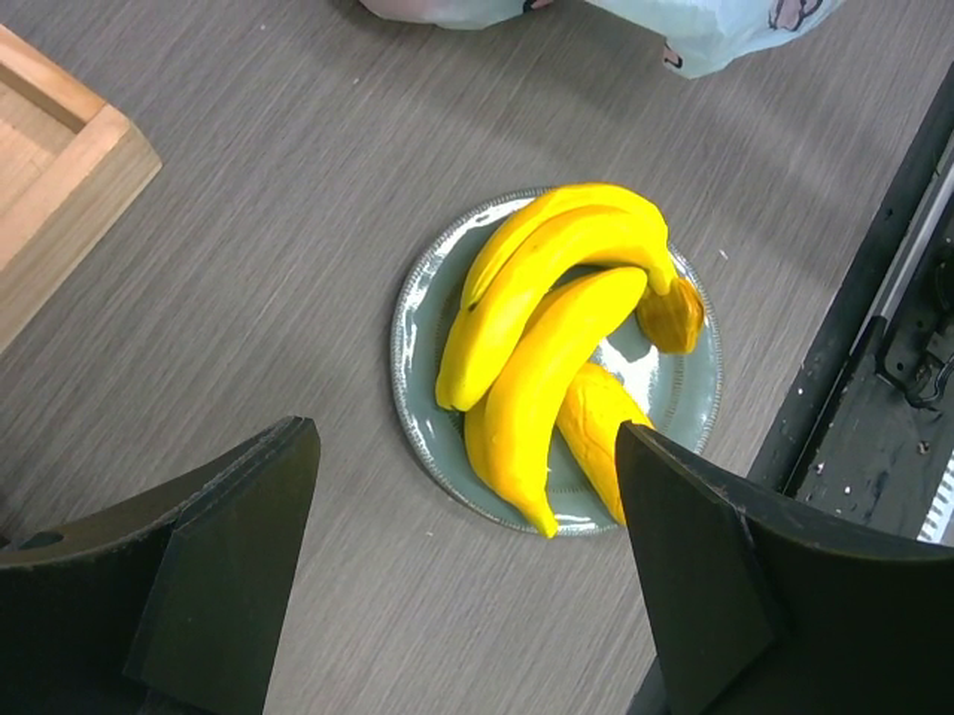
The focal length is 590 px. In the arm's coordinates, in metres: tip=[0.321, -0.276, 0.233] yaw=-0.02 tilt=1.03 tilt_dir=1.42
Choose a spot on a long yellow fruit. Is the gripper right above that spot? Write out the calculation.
Long yellow fruit: pixel (525, 398)
Going straight down, the gripper lands at: (396, 437)
Error right in the picture ≈ 0.061 m
Error up in the picture ≈ 0.019 m
Picture right, in the arm's axes = (cos(yaw), sin(yaw)) = (cos(-0.02), sin(-0.02)) = (1.000, -0.020)
Picture up, in the arm's axes = (-sin(yaw), cos(yaw)) = (0.020, 1.000)
Move = error right * picture right + error up * picture up = 0.061 * (1.000, -0.020) + 0.019 * (0.020, 1.000) = (0.061, 0.018) m
Goal = tip + move = (0.321, -0.276) + (0.061, 0.018) = (0.382, -0.258) m
Distance to move = sqrt(0.061^2 + 0.018^2) = 0.064 m
Lined up (within 0.02 m)? 0.064 >= 0.02, so no
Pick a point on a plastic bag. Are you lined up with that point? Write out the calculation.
Plastic bag: pixel (707, 33)
Going straight down, the gripper lands at: (396, 437)
Error right in the picture ≈ 0.146 m
Error up in the picture ≈ 0.205 m
Picture right, in the arm's axes = (cos(yaw), sin(yaw)) = (cos(-0.02), sin(-0.02)) = (1.000, -0.020)
Picture up, in the arm's axes = (-sin(yaw), cos(yaw)) = (0.020, 1.000)
Move = error right * picture right + error up * picture up = 0.146 * (1.000, -0.020) + 0.205 * (0.020, 1.000) = (0.150, 0.202) m
Goal = tip + move = (0.321, -0.276) + (0.150, 0.202) = (0.471, -0.074) m
Distance to move = sqrt(0.150^2 + 0.202^2) = 0.252 m
Lined up (within 0.02 m)? 0.252 >= 0.02, so no
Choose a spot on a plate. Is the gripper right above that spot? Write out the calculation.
Plate: pixel (677, 388)
Going straight down, the gripper lands at: (396, 437)
Error right in the picture ≈ 0.185 m
Error up in the picture ≈ 0.032 m
Picture right, in the arm's axes = (cos(yaw), sin(yaw)) = (cos(-0.02), sin(-0.02)) = (1.000, -0.020)
Picture up, in the arm's axes = (-sin(yaw), cos(yaw)) = (0.020, 1.000)
Move = error right * picture right + error up * picture up = 0.185 * (1.000, -0.020) + 0.032 * (0.020, 1.000) = (0.186, 0.028) m
Goal = tip + move = (0.321, -0.276) + (0.186, 0.028) = (0.507, -0.248) m
Distance to move = sqrt(0.186^2 + 0.028^2) = 0.188 m
Lined up (within 0.02 m)? 0.188 >= 0.02, so no
